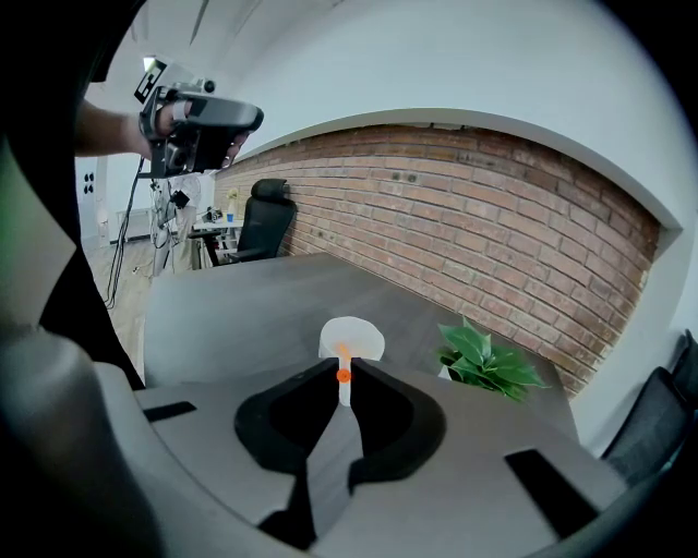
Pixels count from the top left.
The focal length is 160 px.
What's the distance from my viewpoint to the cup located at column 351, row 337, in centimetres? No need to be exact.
27
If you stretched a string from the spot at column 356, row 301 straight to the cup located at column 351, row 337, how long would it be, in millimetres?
244
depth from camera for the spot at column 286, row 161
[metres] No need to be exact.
1.03
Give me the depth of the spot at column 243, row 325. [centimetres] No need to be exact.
31
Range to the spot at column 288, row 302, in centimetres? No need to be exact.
43
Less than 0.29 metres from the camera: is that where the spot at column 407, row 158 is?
No.
